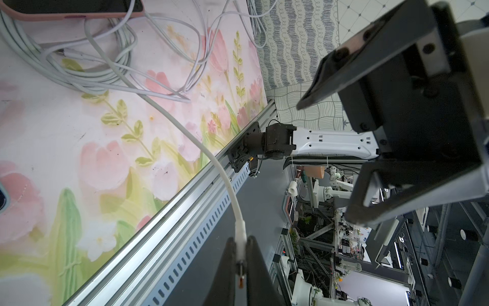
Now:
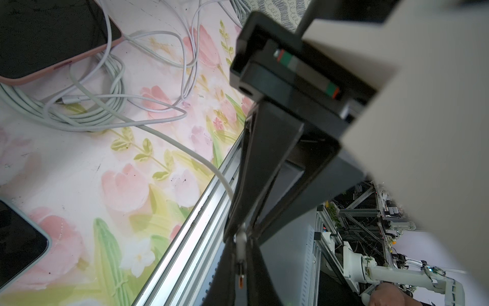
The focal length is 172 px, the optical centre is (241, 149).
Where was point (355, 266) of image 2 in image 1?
[304, 294]
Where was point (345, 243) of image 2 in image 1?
[299, 271]
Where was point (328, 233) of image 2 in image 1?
[287, 258]
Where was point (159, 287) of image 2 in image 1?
[112, 277]
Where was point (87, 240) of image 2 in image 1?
[49, 210]
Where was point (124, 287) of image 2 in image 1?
[74, 269]
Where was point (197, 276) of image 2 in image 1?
[153, 273]
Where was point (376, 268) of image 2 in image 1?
[322, 300]
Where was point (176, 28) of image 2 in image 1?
[196, 25]
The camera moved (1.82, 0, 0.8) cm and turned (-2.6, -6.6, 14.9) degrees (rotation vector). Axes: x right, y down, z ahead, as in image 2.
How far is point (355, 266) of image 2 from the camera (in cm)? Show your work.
In image 1: (304, 294)
Lens distortion: small, but non-square pixels can throw off triangulation
Estimated depth ≈ 80.6 cm
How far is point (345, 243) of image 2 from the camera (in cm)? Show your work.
In image 1: (299, 271)
Lens distortion: small, but non-square pixels can throw off triangulation
Estimated depth ≈ 89.7 cm
